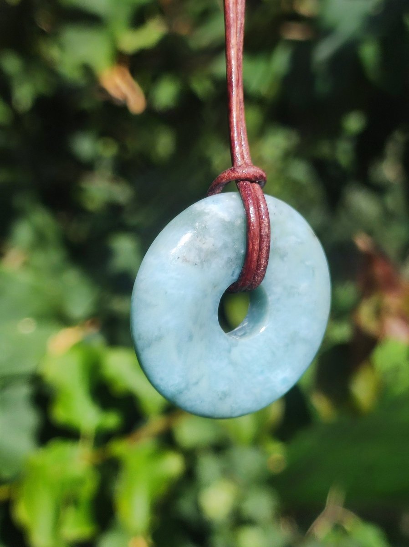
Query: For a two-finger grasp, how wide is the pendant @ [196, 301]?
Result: 32 millimeters
